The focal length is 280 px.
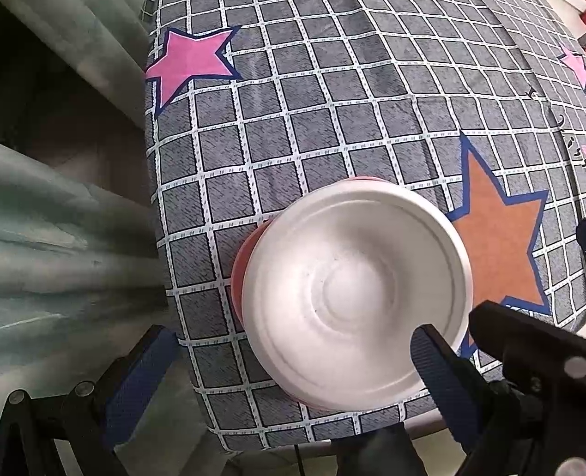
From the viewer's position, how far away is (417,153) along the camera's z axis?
0.670 feet

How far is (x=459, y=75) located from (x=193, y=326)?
1.065ft

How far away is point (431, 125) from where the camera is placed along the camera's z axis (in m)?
0.206

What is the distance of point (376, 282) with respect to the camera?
0.598 feet

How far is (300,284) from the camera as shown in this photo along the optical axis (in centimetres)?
17.7

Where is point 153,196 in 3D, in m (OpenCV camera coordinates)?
(-0.111, -0.034, 0.207)

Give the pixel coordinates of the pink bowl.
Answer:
(241,274)

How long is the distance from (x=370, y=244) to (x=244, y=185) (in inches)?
3.88

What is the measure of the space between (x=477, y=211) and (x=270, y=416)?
229mm

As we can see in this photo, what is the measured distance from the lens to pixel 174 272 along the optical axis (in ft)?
0.643

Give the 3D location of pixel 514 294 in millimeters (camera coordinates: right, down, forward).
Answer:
(189, 47, 185)

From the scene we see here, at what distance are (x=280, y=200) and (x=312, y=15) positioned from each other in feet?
0.660

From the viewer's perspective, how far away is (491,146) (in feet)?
0.666

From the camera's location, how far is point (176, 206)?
0.666ft

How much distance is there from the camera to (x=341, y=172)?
203mm
